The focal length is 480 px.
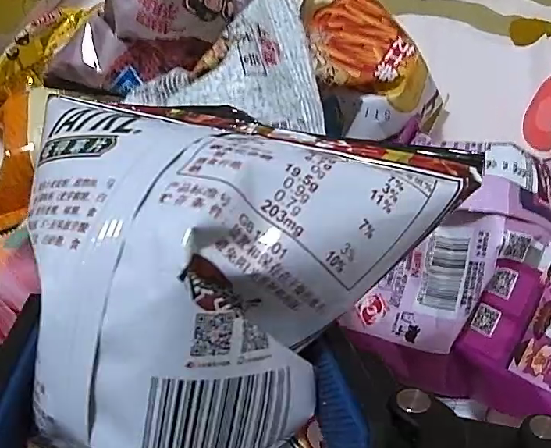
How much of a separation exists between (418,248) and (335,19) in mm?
132

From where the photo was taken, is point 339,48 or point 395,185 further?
point 339,48

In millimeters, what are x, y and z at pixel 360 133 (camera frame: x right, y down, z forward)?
(44, -45, 239)

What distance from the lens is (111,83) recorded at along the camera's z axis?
222mm

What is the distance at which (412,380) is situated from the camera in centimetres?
17.8

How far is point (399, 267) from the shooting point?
18.2 centimetres

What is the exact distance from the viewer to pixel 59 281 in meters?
0.076

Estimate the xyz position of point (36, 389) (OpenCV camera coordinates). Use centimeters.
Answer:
(-4.3, 3.2, 7.8)

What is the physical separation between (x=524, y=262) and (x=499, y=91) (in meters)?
0.204

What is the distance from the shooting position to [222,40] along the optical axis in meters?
0.171

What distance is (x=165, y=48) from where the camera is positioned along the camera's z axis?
20.4 cm

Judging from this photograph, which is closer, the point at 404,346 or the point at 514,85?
the point at 404,346

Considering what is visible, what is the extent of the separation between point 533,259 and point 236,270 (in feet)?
0.426

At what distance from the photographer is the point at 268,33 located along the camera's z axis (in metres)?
0.167

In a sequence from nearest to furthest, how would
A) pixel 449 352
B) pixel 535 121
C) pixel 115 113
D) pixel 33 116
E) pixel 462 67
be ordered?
pixel 115 113
pixel 449 352
pixel 33 116
pixel 535 121
pixel 462 67

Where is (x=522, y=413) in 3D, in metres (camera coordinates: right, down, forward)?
(0.098, 0.072, 0.156)

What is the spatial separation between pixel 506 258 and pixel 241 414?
0.401ft

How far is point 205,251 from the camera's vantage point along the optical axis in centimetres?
7.4

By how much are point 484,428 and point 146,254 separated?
7.0 cm

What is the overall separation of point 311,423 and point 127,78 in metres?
0.186

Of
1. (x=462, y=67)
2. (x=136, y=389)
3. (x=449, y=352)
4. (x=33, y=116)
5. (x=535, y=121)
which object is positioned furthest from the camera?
(x=462, y=67)

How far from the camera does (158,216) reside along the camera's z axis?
76 mm

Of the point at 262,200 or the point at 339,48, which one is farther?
the point at 339,48
